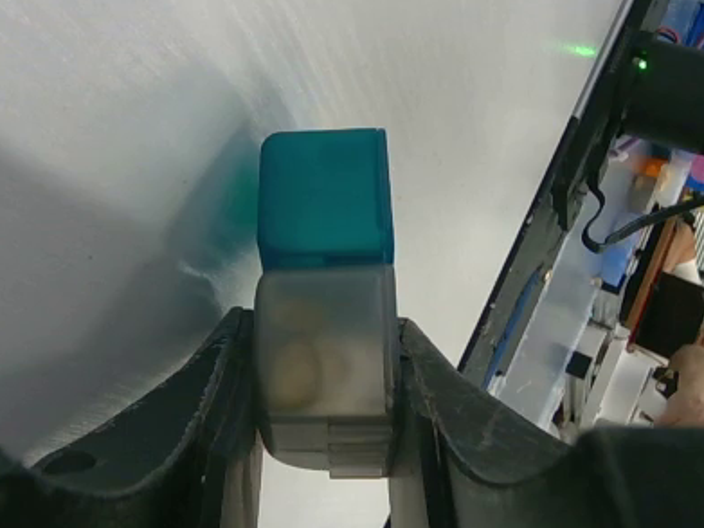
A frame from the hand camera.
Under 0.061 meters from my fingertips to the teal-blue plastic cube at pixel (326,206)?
Yes
